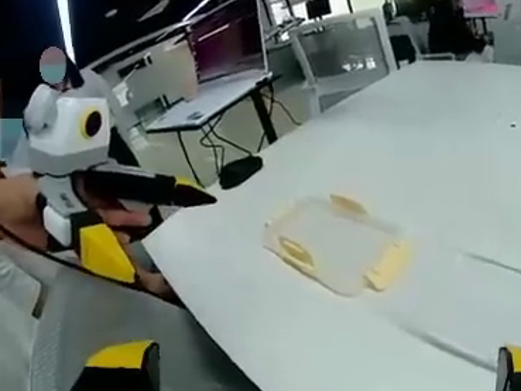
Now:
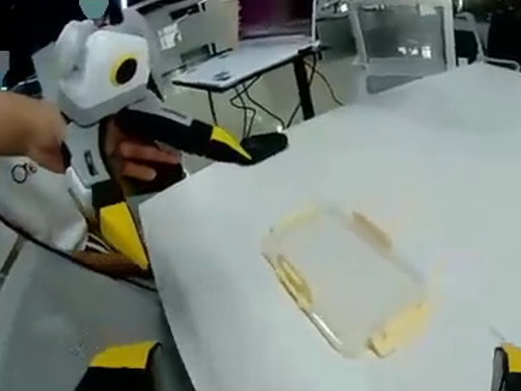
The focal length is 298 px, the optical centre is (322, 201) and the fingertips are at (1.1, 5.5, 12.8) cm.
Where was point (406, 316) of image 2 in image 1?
[390, 255]
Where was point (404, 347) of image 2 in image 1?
[396, 281]
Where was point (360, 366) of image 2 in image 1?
[363, 301]
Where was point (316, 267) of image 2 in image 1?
[311, 239]
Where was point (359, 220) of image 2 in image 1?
[336, 201]
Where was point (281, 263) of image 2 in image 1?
[283, 243]
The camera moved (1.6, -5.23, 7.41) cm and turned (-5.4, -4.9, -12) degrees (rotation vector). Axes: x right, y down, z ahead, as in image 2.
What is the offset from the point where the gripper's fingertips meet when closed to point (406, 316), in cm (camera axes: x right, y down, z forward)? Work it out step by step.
Match in image 1: (390, 255)
Lens distortion: too large to triangulate
Depth ≈ 24.4 cm
Right of the camera ≈ 7.5 cm
Down from the camera ≈ 10.2 cm
From the fingertips = (right, down, depth) - fingertips = (7.5, 10.2, 24.4) - (1.1, 5.5, 12.8) = (6.4, 4.7, 11.6) cm
Is that point where the fingertips would close? no
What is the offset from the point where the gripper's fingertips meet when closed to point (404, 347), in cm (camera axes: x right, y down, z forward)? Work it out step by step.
Match in image 1: (396, 281)
Lens distortion: too large to triangulate
Depth ≈ 22.1 cm
Right of the camera ≈ 6.9 cm
Down from the camera ≈ 12.3 cm
From the fingertips = (right, down, depth) - fingertips = (6.9, 12.3, 22.1) - (1.1, 5.5, 12.8) = (5.8, 6.8, 9.3) cm
Is that point where the fingertips would close? no
